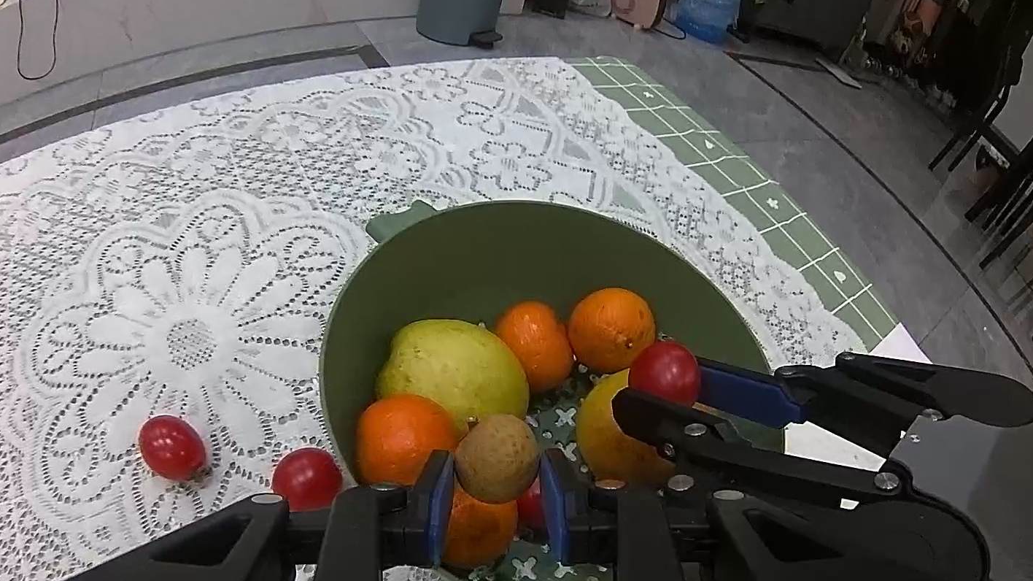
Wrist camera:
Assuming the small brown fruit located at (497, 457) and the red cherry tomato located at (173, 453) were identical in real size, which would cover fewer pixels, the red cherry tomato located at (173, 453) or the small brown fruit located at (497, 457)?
The red cherry tomato
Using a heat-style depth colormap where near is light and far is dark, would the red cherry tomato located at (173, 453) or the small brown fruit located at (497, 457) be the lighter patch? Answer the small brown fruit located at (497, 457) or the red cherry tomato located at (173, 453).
The small brown fruit
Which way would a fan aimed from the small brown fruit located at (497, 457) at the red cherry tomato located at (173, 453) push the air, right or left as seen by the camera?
Left
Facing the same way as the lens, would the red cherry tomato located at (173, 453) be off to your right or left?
Left
